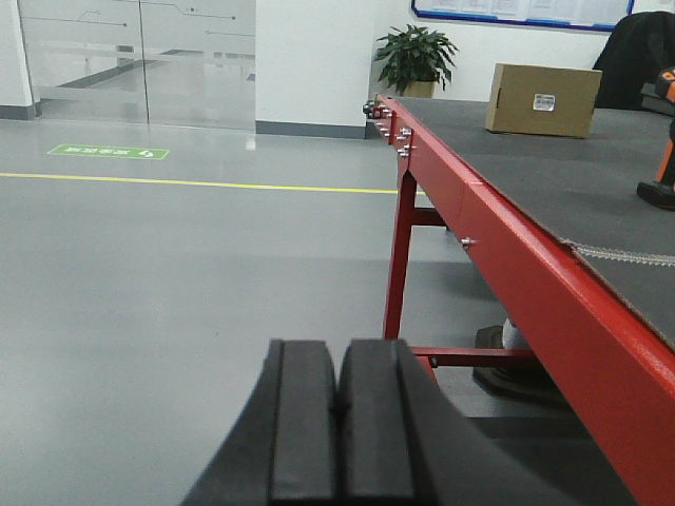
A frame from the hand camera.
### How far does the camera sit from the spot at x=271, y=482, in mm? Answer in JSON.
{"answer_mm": 79}

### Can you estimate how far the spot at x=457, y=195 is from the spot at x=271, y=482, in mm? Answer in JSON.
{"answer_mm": 812}

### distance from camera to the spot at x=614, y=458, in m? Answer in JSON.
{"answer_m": 0.357}

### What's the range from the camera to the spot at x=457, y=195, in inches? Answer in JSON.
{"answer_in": 33.7}

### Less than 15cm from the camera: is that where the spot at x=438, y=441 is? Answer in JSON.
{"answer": true}

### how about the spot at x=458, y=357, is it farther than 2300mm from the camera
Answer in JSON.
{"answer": false}

